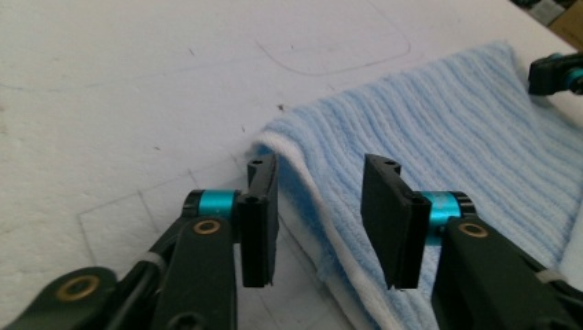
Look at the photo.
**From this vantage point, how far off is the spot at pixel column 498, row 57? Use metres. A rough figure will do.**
roughly 0.25 m

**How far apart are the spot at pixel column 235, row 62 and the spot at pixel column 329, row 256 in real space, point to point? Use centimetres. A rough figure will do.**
roughly 12 cm

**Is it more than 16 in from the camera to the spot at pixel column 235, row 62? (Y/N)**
N

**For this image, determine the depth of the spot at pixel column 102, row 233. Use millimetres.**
roughly 97 mm

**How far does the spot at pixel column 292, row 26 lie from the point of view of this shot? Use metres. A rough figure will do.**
roughly 0.21 m

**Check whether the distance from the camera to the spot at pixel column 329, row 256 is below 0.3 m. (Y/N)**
Y

